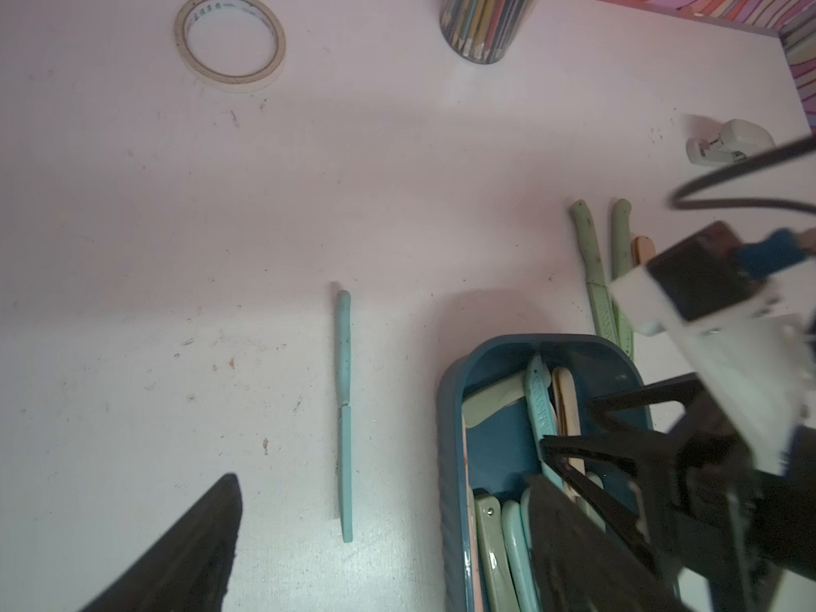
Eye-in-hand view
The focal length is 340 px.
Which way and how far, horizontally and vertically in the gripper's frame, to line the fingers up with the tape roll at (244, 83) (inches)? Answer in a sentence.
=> To line the gripper up with the tape roll at (244, 83) in its own frame, it should move 4.6 in left and 4.4 in up.
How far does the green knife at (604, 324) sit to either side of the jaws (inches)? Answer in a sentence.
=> Lining my fingers up with the green knife at (604, 324) takes a sideways move of 8.8 in right.
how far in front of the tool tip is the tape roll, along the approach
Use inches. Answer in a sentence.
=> The axial distance from the jaws to the tape roll is 11.1 in.
